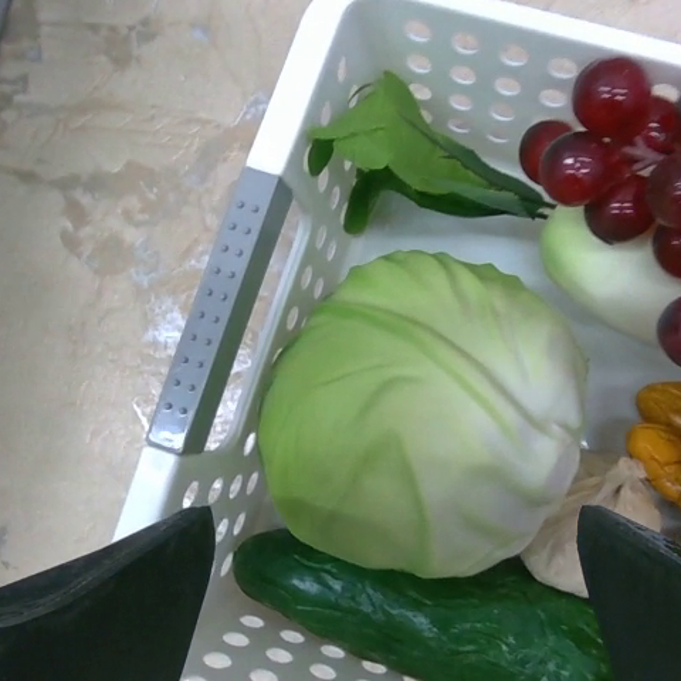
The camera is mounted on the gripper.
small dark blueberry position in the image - not in the image
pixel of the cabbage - column 423, row 410
